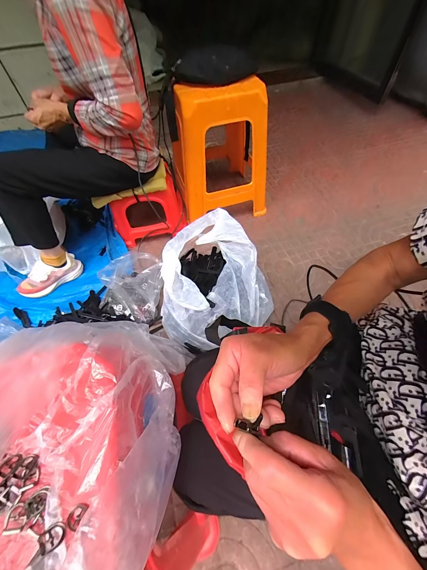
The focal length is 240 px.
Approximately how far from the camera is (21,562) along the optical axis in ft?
0.67

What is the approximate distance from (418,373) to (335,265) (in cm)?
68.9

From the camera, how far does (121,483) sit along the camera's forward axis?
22.7cm

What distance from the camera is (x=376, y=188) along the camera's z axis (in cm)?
119.1

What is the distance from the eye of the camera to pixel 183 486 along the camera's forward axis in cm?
33.2

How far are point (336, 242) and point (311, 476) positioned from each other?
103.0 cm

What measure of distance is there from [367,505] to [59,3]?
840 mm

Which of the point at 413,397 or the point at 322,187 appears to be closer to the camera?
the point at 413,397

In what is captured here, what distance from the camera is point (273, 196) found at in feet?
3.93

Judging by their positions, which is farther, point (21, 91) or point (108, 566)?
point (21, 91)

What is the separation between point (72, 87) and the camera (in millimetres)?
602

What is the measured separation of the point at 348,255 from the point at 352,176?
54.8 cm

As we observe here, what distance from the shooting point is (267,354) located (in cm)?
21.0

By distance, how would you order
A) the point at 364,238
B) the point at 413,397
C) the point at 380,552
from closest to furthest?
the point at 380,552, the point at 413,397, the point at 364,238

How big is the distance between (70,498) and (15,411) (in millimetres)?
106

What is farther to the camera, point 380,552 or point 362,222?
point 362,222

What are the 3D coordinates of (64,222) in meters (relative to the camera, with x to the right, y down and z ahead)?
(-0.632, -0.266, 1.016)

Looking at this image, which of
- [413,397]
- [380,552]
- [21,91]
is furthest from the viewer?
[21,91]

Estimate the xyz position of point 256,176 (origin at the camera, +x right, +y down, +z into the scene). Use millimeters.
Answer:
(172, -438, 967)

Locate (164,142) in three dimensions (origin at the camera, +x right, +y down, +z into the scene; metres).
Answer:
(-0.194, -0.564, 0.951)

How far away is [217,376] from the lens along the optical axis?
0.679 ft

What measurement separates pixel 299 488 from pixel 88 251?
3.513ft

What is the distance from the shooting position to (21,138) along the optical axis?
1472 millimetres
